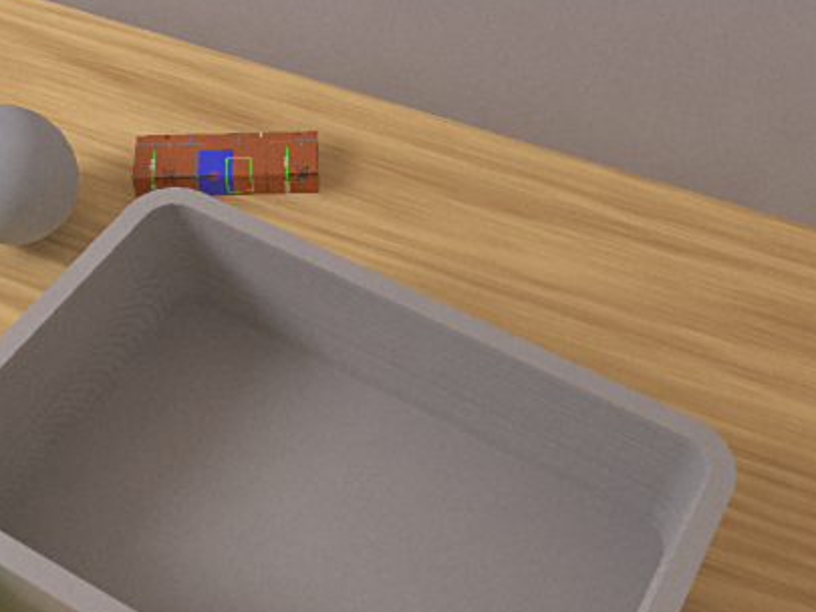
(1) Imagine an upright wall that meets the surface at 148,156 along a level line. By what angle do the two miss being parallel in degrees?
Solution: 90
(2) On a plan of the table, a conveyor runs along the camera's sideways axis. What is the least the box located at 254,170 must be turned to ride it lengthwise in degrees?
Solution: 4
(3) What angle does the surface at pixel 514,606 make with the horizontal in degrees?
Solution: 0
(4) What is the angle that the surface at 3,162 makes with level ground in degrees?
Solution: 37
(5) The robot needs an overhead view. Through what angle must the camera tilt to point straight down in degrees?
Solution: 38
